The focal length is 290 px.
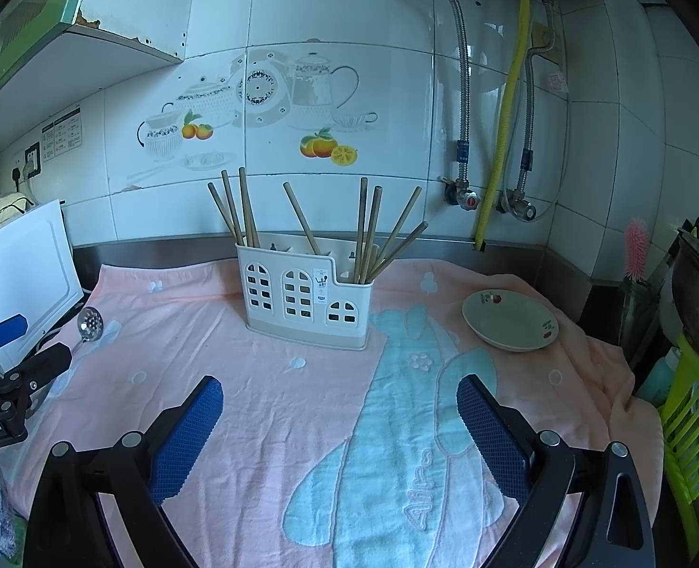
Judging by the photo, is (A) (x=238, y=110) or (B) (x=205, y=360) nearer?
(B) (x=205, y=360)

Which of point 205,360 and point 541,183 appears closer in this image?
point 205,360

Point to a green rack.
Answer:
(691, 429)

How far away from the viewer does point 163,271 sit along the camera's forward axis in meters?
0.512

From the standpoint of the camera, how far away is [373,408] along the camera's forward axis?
1.065 ft

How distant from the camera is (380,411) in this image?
319 millimetres

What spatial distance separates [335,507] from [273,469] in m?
0.074

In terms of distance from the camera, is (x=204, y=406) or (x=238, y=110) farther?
(x=238, y=110)

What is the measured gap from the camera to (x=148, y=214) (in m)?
0.486

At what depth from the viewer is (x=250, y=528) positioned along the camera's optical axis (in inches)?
7.07

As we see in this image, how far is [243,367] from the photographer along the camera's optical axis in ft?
1.206

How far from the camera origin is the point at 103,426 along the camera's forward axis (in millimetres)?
233

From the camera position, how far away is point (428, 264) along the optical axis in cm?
54.5

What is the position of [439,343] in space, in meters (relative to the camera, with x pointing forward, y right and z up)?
(0.442, 0.143, -0.092)

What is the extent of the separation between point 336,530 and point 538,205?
2.193 ft

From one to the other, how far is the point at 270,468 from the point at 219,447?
0.062 meters

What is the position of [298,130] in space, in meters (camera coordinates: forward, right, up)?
(0.449, -0.084, 0.266)

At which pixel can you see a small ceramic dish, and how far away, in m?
(509, 319), 0.478 m

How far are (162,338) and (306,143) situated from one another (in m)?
0.406
